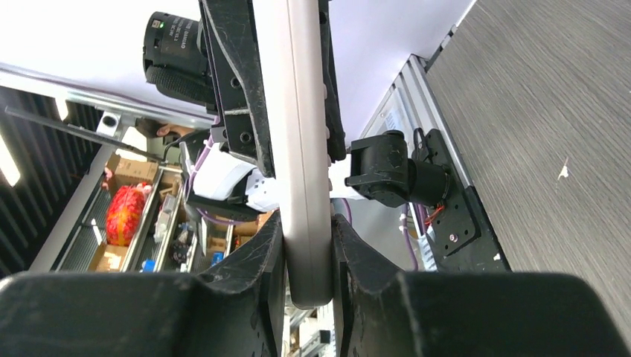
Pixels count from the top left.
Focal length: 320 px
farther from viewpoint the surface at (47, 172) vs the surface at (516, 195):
The surface at (47, 172)
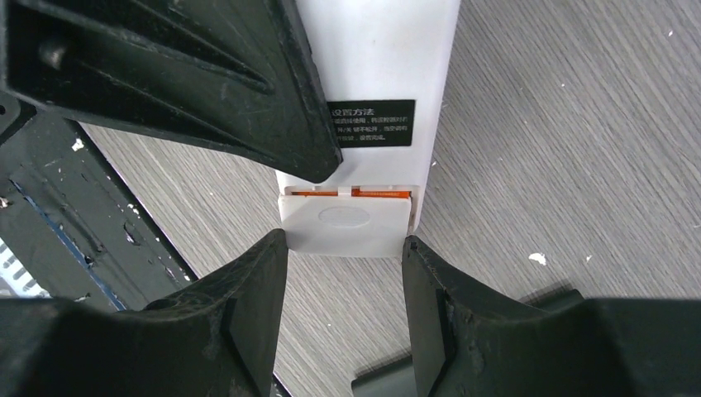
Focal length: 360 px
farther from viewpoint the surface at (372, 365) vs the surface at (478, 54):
The surface at (372, 365)
